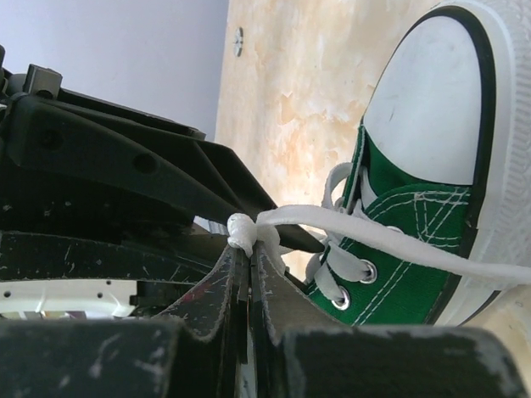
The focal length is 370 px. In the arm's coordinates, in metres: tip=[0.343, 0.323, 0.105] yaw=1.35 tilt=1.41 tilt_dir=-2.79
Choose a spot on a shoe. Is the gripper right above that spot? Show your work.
Shoe: pixel (457, 173)
Where the gripper would land: (286, 247)
Offset right in the image ≈ 0.057 m
Offset up in the image ≈ 0.024 m
Image right, in the arm's axes = (cos(yaw), sin(yaw)) = (cos(1.35), sin(1.35)) = (0.219, 0.976)
Image up, in the arm's axes = (-sin(yaw), cos(yaw)) = (-0.976, 0.219)
Move = offset right * image right + offset up * image up = 0.057 * (0.219, 0.976) + 0.024 * (-0.976, 0.219) = (-0.011, 0.061) m
Target = tip + move = (0.343, 0.323) + (-0.011, 0.061) = (0.332, 0.384) m
Length of the move = sqrt((-0.011)^2 + 0.061^2) = 0.062 m
Lined up (within 0.02 m)? 0.062 >= 0.02, so no
